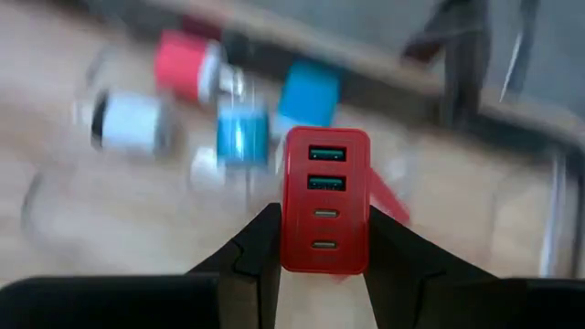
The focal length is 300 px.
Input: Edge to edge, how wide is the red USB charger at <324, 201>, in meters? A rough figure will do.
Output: 0.03 m
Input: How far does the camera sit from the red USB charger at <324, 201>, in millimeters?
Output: 90 mm
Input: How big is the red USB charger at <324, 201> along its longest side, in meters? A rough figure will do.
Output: 0.04 m
